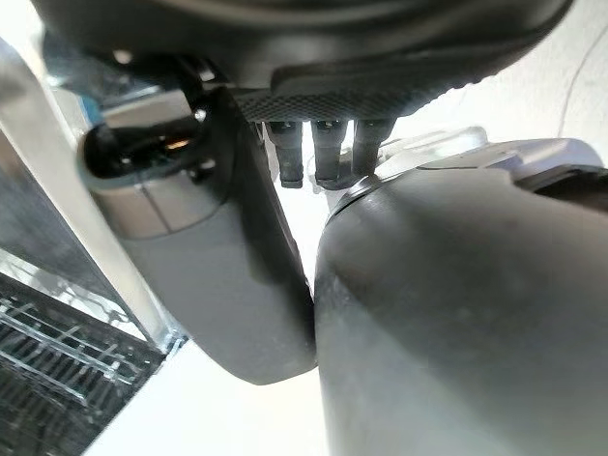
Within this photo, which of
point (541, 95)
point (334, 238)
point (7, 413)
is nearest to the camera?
point (334, 238)

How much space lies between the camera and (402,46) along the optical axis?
0.049m

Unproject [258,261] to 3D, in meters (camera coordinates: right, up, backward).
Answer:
(-0.010, -0.007, -0.061)

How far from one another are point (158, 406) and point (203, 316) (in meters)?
0.522

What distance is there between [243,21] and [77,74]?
0.089 ft

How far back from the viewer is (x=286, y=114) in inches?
2.80

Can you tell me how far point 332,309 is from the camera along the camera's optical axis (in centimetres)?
6.6

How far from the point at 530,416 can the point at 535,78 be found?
2.384 ft

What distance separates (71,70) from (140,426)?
20.90 inches

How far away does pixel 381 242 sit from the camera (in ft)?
0.230

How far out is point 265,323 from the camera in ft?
0.239

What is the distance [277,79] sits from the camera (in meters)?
0.056

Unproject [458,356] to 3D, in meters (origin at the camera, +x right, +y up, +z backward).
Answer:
(0.023, -0.019, -0.043)

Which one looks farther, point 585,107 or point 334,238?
point 585,107

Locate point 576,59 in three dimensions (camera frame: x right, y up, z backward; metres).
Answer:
(0.510, 0.316, -0.550)

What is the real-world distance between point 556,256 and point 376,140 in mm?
107

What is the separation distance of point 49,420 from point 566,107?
41.41 inches

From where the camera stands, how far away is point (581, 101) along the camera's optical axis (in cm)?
59.2

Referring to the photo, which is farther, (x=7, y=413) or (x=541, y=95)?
(x=541, y=95)

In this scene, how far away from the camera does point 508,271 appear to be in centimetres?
4.8

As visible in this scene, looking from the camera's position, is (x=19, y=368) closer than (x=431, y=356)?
No

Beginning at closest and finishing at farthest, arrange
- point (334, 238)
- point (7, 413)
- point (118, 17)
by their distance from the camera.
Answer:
point (118, 17), point (334, 238), point (7, 413)

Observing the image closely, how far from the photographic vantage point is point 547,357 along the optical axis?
4.2 centimetres
